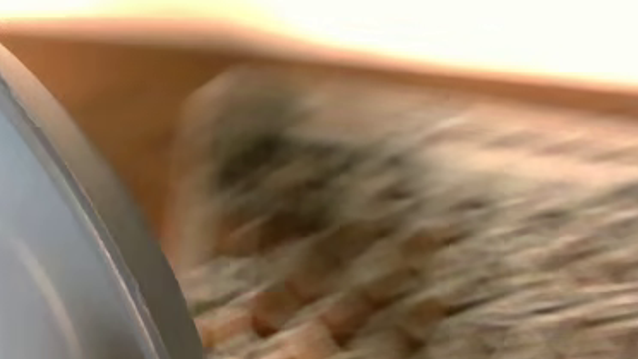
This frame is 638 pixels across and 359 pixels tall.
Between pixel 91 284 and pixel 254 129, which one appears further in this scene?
pixel 254 129

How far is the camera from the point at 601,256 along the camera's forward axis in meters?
0.448

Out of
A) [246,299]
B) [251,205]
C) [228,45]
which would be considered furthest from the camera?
[228,45]

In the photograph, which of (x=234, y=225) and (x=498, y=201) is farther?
(x=498, y=201)

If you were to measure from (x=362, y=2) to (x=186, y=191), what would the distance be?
201mm

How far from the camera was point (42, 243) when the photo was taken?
104 mm

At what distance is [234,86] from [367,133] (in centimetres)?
11.7

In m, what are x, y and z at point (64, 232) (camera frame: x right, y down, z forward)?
(-0.050, 0.010, 0.103)

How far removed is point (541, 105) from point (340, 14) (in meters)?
0.166

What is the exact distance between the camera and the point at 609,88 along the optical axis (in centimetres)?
48.6

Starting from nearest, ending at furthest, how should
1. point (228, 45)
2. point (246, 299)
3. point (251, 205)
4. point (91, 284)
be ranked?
point (91, 284) → point (246, 299) → point (251, 205) → point (228, 45)

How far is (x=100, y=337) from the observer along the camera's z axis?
0.104 m

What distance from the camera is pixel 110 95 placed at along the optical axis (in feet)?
1.444

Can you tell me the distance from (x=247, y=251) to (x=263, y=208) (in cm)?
3.7

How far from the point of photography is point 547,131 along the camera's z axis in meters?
0.450

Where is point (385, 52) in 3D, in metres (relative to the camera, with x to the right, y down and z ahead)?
(0.052, -0.104, 0.482)

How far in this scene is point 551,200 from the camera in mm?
455

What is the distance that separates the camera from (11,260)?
105 mm

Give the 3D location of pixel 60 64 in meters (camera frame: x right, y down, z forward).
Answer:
(-0.214, -0.097, 0.441)

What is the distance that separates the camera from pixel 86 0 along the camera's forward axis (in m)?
0.424

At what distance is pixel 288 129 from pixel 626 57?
26.5cm

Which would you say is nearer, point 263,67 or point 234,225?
point 234,225

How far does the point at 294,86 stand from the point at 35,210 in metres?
0.385
